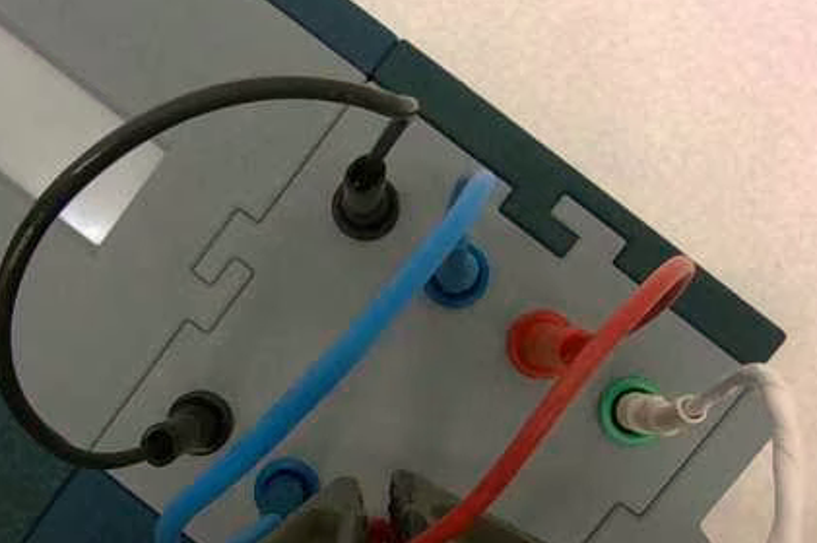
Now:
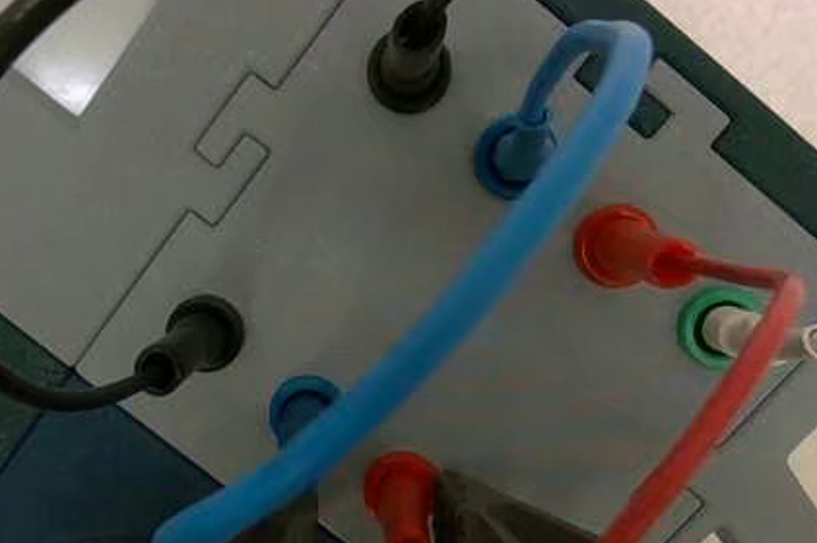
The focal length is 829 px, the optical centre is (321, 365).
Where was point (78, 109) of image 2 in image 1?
[98, 239]
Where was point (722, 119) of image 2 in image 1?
[619, 241]
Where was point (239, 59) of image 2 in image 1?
[229, 199]
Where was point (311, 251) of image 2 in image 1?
[288, 352]
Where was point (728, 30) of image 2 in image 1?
[647, 171]
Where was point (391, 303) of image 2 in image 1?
[356, 395]
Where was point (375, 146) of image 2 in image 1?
[340, 266]
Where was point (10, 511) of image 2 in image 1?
out of view
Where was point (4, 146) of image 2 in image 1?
[37, 270]
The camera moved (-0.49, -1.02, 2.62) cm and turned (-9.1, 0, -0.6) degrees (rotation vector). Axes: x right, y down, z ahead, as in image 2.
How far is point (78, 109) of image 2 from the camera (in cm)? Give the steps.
In image 1: (98, 239)
Lens distortion: small
Without the rotation = (98, 239) rotated by (9.1, 0, 0.6) degrees = (92, 97)
Shift in x = 92 - 78 = 14 px
Pixels from centre = 92 - 321 = -229 px
Depth = (focal length · move right - pixels from centre · move ahead) / shift = (829 · (-0.49) - (-229) · 2.62) / 14 = (-406.21 - (-599.98)) / 14 = 193.77 / 14 = 13.8 cm
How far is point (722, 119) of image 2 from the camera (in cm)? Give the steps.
In image 1: (619, 241)
Lens distortion: small
Without the rotation = (619, 241) rotated by (9.1, 0, 0.6) degrees = (632, 105)
Shift in x = 632 - 722 = -90 px
Pixels from centre = 632 - 321 = 311 px
Depth = (focal length · move right - pixels from centre · move ahead) / shift = (829 · (-0.49) - 311 · 2.62) / (-90) = (-406.21 - 814.82) / (-90) = -1221.03 / (-90) = 13.6 cm
